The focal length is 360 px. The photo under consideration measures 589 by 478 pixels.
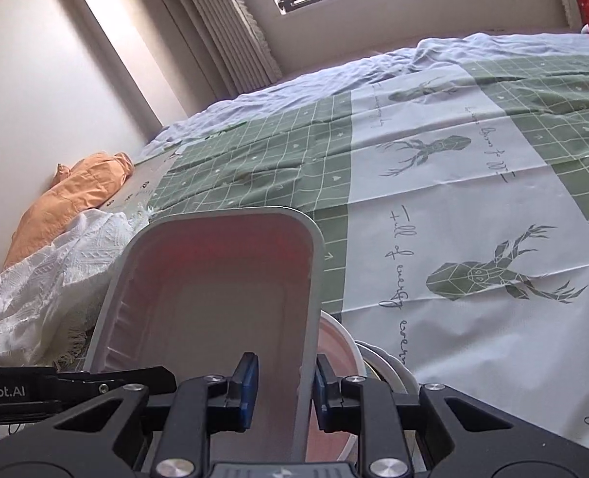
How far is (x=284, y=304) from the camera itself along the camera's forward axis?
16.4 cm

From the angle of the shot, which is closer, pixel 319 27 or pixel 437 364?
pixel 437 364

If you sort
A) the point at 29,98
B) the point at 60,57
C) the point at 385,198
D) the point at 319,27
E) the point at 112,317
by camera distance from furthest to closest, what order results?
the point at 319,27
the point at 60,57
the point at 29,98
the point at 385,198
the point at 112,317

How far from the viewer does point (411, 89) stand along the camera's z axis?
0.77m

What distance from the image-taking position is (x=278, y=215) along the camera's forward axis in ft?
0.54

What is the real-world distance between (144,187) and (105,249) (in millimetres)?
432

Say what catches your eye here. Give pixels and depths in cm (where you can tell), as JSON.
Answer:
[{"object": "white deer-print strip", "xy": [447, 220], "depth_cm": 40.9}, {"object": "orange cloth", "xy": [79, 191], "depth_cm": 103.8}, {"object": "container", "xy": [209, 299], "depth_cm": 17.4}, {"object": "round pink bowl", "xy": [337, 352]}]

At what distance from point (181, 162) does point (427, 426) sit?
3.389 feet

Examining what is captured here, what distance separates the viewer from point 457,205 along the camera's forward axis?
42.2 centimetres

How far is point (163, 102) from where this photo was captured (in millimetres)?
1746

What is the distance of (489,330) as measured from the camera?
0.28m

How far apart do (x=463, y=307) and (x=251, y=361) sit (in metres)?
0.27

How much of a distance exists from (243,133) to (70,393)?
93.4 cm

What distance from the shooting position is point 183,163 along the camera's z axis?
3.249 ft

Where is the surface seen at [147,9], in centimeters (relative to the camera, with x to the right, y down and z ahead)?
(-88.8, -146.7, 179.6)

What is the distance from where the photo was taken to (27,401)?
0.10 meters

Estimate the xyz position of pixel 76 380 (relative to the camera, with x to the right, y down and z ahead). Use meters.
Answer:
(-0.093, 0.058, 0.126)

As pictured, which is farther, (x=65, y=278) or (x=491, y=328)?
(x=65, y=278)
